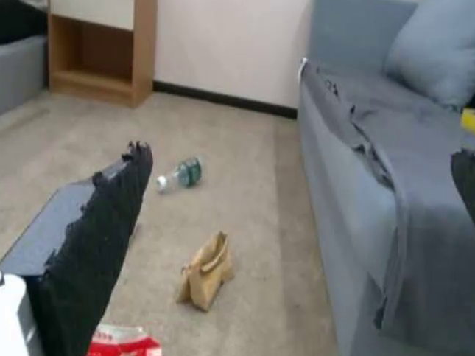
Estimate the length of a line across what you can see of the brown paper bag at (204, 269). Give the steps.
Real size ≈ 8.1 cm
Edge pixels: (192, 260), (222, 283)
Size in the image = √((222 - 192)² + (283 - 260)²) = 38 px
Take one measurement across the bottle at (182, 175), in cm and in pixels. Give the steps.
Real size ≈ 14.9 cm
Edge pixels: (156, 189), (200, 167)
Size in the image = √((200 - 156)² + (189 - 167)²) = 49 px
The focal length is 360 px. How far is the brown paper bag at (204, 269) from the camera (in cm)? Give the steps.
Depth = focal length × real size / size in the image = 360 × 8.1 / 38 = 76.7 cm
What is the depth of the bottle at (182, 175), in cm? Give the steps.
Depth = focal length × real size / size in the image = 360 × 14.9 / 49 = 109.5 cm
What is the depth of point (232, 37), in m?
1.96
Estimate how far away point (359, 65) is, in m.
1.81
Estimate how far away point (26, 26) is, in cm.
153.7
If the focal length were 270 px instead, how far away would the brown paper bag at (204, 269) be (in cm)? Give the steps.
Depth = focal length × real size / size in the image = 270 × 8.1 / 38 = 57.6 cm
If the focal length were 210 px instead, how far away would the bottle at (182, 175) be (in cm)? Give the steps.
Depth = focal length × real size / size in the image = 210 × 14.9 / 49 = 63.9 cm
